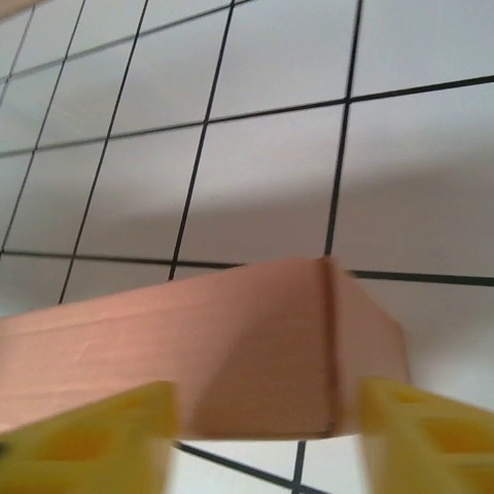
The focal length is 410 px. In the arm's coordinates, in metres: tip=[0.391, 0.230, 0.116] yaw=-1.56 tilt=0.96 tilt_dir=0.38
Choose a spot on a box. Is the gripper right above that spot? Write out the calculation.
Box: at (184, 350)
Spot straight below the gripper: (266, 401)
Offset right in the image ≈ -0.024 m
Offset up in the image ≈ 0.014 m
Image right, in the arm's axes = (cos(yaw), sin(yaw)) = (cos(-1.56), sin(-1.56)) = (0.011, -1.000)
Image up, in the arm's axes = (-sin(yaw), cos(yaw)) = (1.000, 0.011)
Move = offset right * image right + offset up * image up = -0.024 * (0.011, -1.000) + 0.014 * (1.000, 0.011) = (0.014, 0.024) m
Target = tip + move = (0.391, 0.230) + (0.014, 0.024) = (0.405, 0.254) m
Length of the move = sqrt(0.014^2 + 0.024^2) = 0.028 m
Lined up (within 0.02 m)? 0.028 >= 0.02, so no
